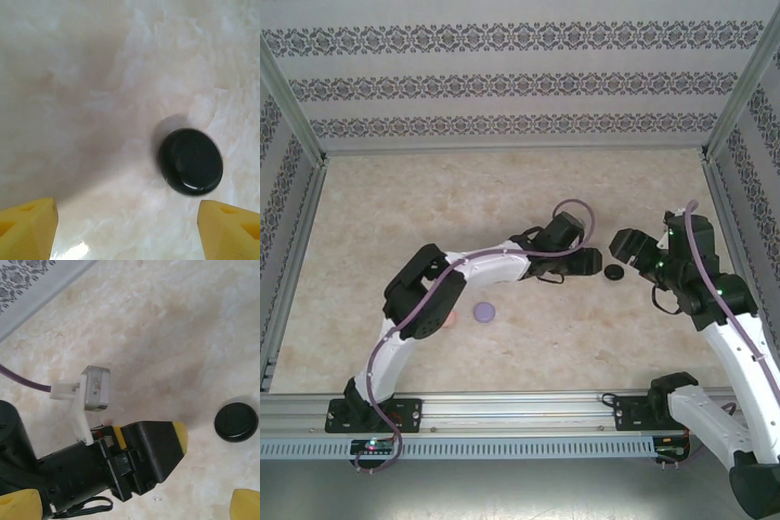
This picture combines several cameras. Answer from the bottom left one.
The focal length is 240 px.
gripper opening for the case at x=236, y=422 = 4.7 centimetres
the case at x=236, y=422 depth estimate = 27.3 centimetres
